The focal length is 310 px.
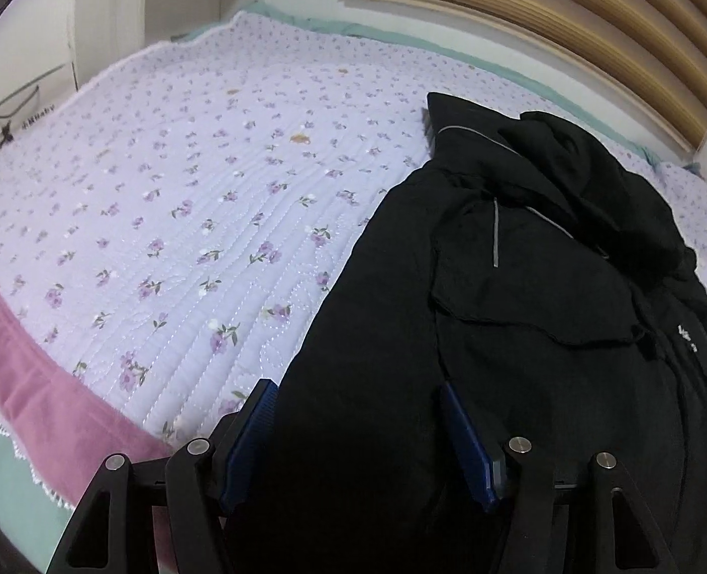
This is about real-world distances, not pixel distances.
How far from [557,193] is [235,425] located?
30.1 centimetres

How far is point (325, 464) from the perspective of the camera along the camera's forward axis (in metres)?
0.10

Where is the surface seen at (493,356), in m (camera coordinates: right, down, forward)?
(0.069, 0.034, 0.138)

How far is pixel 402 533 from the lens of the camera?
8.2 cm

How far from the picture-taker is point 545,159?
9.91 inches

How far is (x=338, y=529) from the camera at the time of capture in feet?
0.27

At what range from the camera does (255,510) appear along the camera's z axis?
0.08 meters

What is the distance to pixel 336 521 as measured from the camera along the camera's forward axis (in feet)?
0.27

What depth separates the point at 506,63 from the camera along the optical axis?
0.74 m

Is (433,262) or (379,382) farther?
(433,262)

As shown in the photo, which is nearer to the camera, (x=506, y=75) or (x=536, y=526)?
(x=536, y=526)

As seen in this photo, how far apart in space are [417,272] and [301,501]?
0.12m

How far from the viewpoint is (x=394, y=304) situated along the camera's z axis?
14.7 cm

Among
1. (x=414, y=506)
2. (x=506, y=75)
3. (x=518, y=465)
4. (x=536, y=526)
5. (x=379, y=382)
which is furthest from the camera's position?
(x=506, y=75)

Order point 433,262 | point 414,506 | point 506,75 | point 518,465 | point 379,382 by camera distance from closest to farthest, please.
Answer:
point 518,465, point 414,506, point 379,382, point 433,262, point 506,75

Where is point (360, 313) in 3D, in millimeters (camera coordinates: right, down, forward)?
(3, 12, 140)

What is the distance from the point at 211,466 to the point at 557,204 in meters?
0.30

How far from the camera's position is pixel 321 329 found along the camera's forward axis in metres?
0.13

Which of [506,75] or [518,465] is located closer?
[518,465]

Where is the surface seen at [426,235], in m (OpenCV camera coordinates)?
(0.043, -0.031, 0.180)

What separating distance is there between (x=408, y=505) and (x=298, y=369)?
0.07 m

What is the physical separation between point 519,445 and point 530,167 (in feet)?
0.89

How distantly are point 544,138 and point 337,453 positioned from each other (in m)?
0.34
